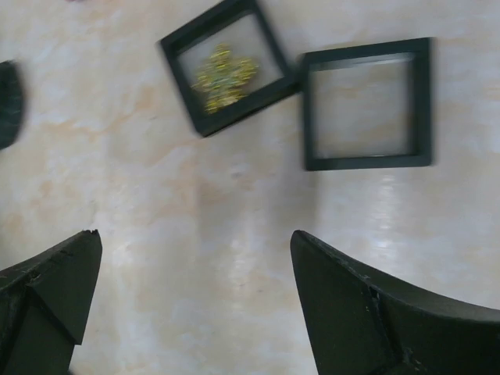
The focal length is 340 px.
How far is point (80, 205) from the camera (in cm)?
26.9
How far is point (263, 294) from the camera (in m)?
0.232
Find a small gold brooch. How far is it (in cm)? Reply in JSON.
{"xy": [225, 73], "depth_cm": 21.7}
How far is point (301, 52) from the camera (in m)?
0.215
